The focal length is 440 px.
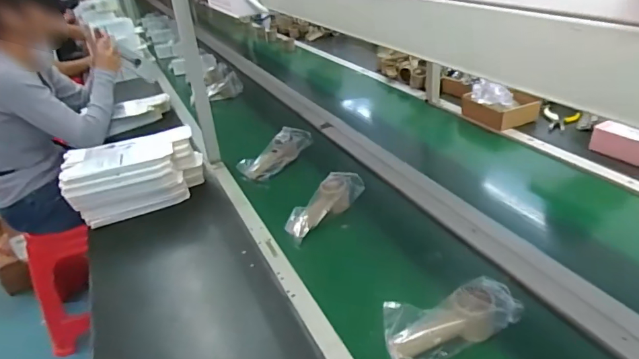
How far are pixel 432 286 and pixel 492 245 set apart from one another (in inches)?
5.26

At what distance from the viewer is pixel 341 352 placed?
0.610 meters

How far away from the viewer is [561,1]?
0.643ft

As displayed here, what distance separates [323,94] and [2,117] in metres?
1.459

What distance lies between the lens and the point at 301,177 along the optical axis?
41.83 inches

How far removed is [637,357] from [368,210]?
0.516 meters

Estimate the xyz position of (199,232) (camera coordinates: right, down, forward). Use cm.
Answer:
(-25.2, 11.1, 93.0)

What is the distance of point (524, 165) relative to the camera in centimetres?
137.4

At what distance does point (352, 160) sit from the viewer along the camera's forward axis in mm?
1097

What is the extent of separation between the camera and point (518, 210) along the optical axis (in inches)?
53.12

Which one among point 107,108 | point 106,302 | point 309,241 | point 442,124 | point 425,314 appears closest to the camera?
point 425,314

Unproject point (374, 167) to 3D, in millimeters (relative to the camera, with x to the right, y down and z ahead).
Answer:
(133, -28, 1062)

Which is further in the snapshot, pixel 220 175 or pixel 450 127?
pixel 450 127

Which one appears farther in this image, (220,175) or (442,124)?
(442,124)

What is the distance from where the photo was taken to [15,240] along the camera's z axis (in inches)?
64.08

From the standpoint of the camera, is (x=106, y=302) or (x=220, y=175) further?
(x=220, y=175)

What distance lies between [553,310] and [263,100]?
45.50 inches

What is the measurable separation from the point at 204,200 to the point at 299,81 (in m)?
1.473

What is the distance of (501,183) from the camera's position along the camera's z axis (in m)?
1.400

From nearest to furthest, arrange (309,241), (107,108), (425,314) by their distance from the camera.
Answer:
(425,314) → (309,241) → (107,108)

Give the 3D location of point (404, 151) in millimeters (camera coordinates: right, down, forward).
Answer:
(300, -98, 1562)

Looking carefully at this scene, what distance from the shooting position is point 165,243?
0.896m

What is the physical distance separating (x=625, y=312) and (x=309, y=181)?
650 millimetres
